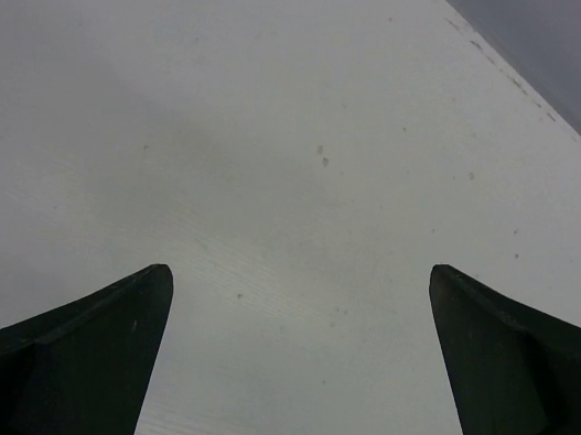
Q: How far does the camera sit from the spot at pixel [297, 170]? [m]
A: 0.355 meters
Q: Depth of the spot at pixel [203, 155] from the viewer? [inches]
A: 12.6 inches
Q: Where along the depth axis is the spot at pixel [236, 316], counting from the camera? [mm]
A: 319 millimeters
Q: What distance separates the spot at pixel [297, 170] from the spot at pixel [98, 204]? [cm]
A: 15.0 centimeters
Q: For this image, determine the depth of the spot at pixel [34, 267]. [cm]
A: 26.7 centimeters
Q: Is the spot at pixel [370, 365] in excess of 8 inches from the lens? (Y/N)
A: Y
